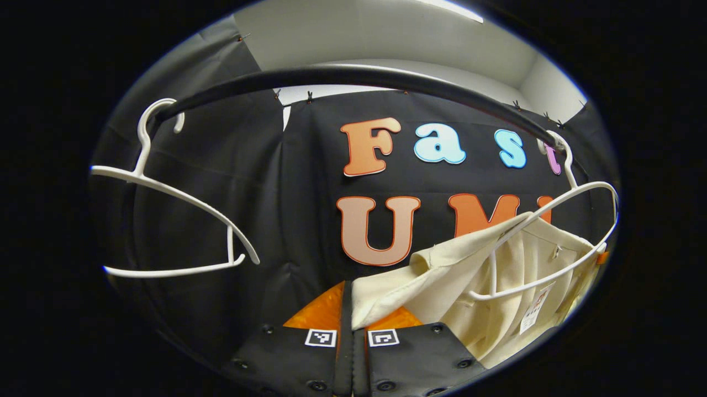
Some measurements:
Next, the distance between the spot at (286, 269) and the spot at (241, 105). Give it in inches.
Just about 31.4 inches.

Along the viewing direction, how far away is the black rail near (359, 76)? Give it in inches.
I'd estimate 3.5 inches.

What's the range from the camera to the spot at (260, 218)? Give it in inches.
Roughly 24.4 inches.

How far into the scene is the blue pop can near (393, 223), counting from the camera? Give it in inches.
This image doesn't seem to have a blue pop can in it.

